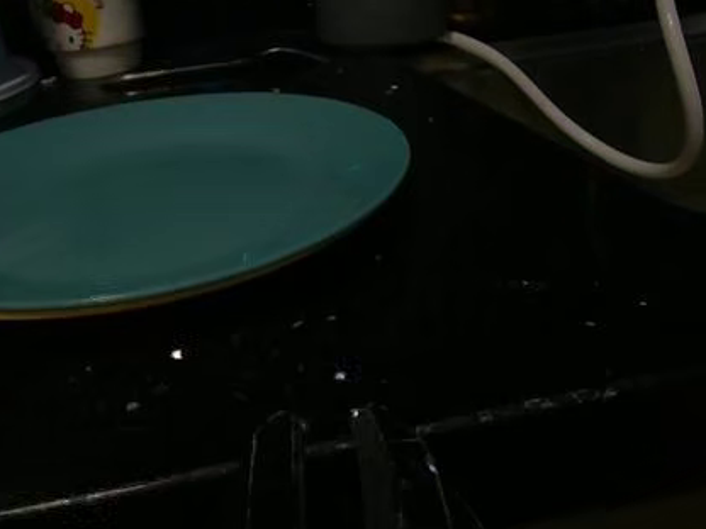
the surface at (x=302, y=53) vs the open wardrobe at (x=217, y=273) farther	can't see any open wardrobe
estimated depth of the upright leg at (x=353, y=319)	no upright leg visible
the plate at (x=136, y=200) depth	297 mm
